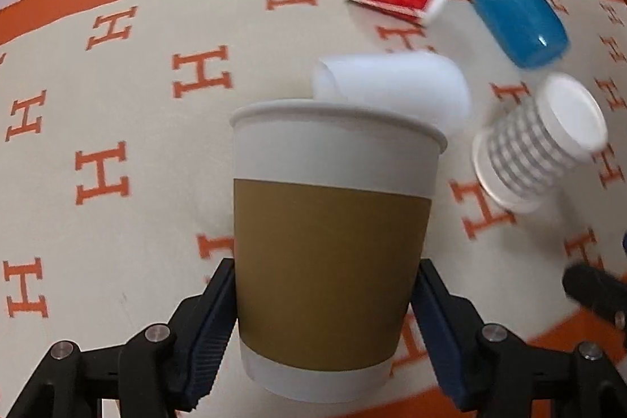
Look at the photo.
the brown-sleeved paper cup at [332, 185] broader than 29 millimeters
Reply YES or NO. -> YES.
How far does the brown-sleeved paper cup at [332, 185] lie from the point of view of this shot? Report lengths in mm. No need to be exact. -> 84 millimeters.
